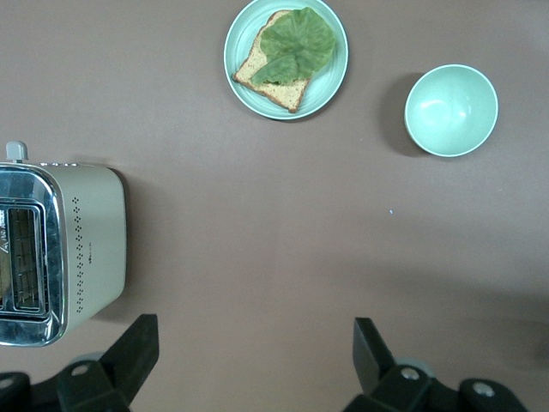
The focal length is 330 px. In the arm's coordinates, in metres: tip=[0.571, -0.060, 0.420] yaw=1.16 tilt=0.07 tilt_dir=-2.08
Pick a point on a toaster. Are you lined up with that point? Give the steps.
Toaster: pixel (62, 209)
Where the gripper would land: (288, 225)
Error right in the picture ≈ -0.288 m
Error up in the picture ≈ 0.046 m
Picture right, in the arm's axes = (cos(yaw), sin(yaw)) = (cos(1.16), sin(1.16)) = (0.399, 0.917)
Picture up, in the arm's axes = (-sin(yaw), cos(yaw)) = (-0.917, 0.399)
Move = error right × picture right + error up × picture up = -0.288 × (0.399, 0.917) + 0.046 × (-0.917, 0.399) = (-0.157, -0.246) m
Goal = tip + move = (0.571, -0.060) + (-0.157, -0.246) = (0.414, -0.306) m
Length of the move = √((-0.157)² + (-0.246)²) = 0.292 m
Lined up (within 0.02 m)? 0.292 ≥ 0.02, so no
